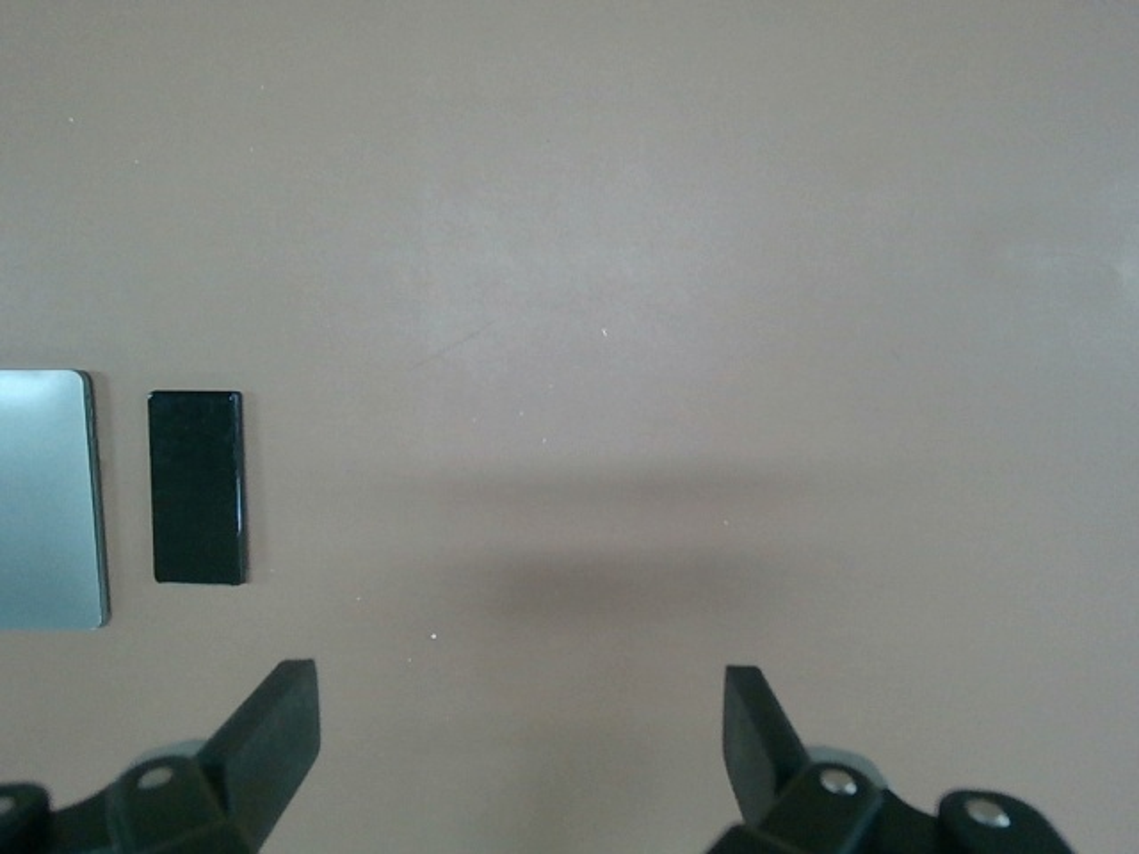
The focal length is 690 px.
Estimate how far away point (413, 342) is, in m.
0.544
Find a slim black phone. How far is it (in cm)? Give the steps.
Location: (196, 426)
Edges: (194, 392), (201, 582)
Size in the image = sqrt((201 - 194)**2 + (582 - 392)**2) = 190 px
Real size ~ 15.5 cm
Distance from the camera = focal length * real size / size in the image = 690 * 15.5 / 190 = 56.3 cm
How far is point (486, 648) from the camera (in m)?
0.569
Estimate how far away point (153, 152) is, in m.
0.530
